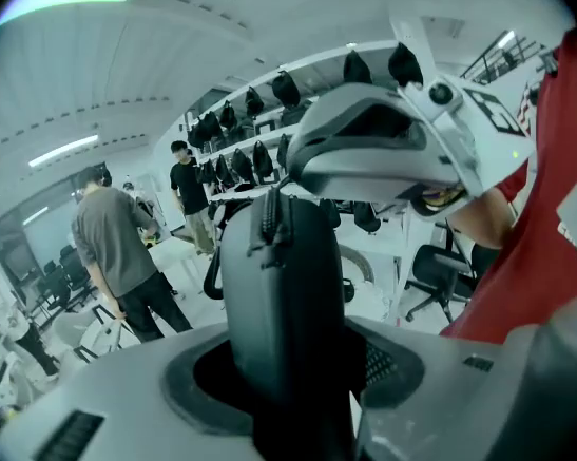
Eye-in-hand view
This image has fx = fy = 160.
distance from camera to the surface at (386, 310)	725 mm
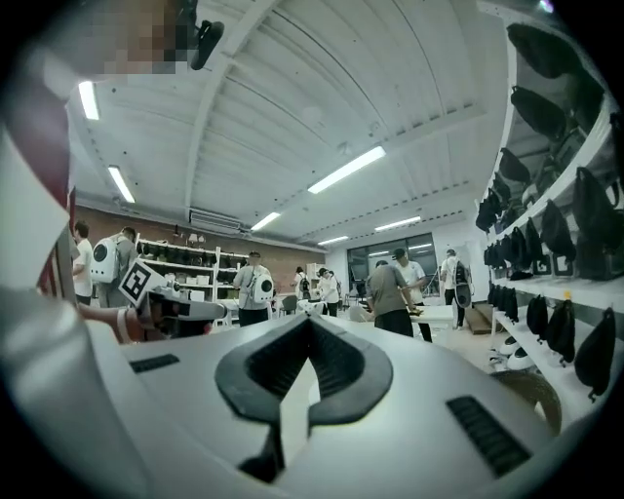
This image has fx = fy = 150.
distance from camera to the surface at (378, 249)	5311 mm
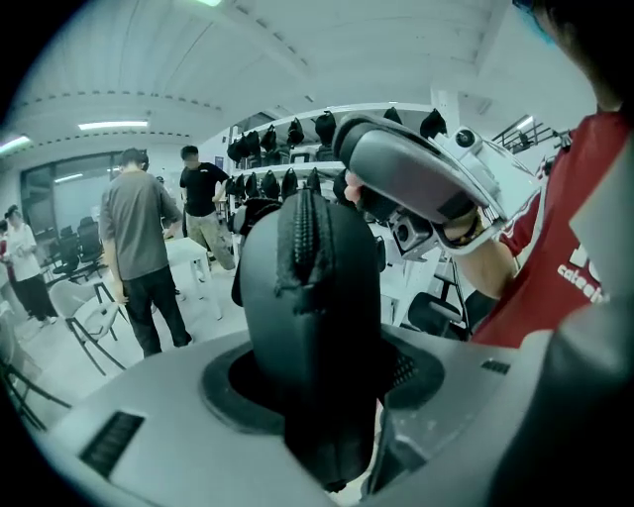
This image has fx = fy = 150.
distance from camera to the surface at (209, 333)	1118 mm
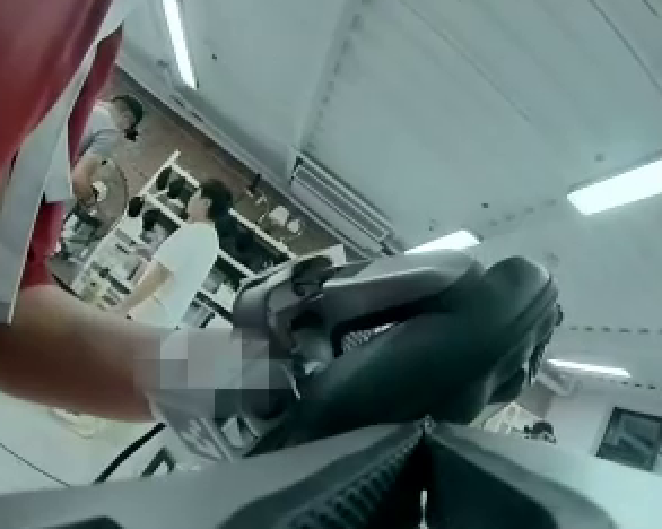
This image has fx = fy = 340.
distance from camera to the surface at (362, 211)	3971 mm
